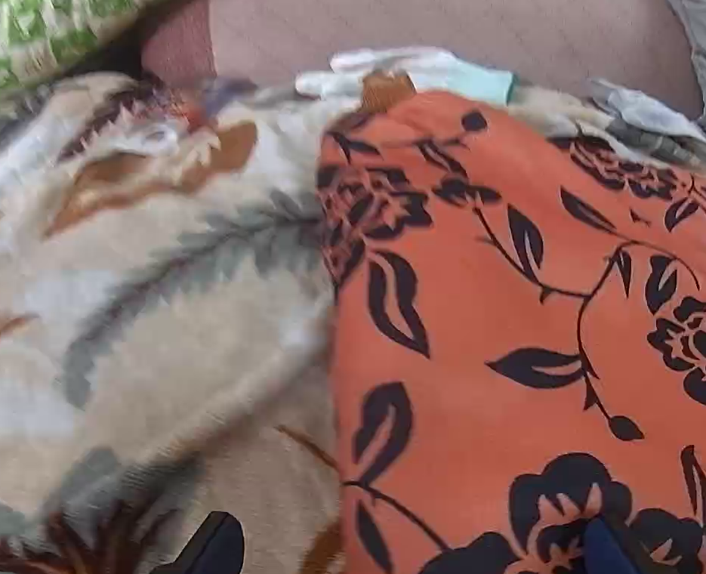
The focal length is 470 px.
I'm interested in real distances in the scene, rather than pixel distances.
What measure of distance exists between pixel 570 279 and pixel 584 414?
55 mm

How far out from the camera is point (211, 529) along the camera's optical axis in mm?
90

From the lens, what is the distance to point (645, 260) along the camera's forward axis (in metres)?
0.162

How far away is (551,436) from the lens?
109mm

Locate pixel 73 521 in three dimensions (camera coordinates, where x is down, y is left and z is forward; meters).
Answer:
(0.082, 0.113, 0.140)

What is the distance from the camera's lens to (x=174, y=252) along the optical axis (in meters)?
0.239

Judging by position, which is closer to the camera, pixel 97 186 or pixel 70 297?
pixel 70 297

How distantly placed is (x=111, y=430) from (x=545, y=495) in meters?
0.167

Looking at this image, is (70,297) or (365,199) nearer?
(365,199)

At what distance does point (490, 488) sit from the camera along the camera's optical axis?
0.329ft

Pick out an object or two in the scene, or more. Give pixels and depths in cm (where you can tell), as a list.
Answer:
- green patterned pillow (57, 23)
- cream leaf-patterned blanket (110, 355): 19.6 cm

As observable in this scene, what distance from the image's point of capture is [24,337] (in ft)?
0.676

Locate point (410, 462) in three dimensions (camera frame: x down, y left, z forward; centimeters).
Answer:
(4.3, -1.4, 10.7)

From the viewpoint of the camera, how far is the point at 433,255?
145mm

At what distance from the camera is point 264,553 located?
0.449ft

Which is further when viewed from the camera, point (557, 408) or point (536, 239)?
point (536, 239)

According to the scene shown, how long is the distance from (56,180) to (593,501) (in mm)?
375

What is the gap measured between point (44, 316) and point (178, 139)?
16.5cm
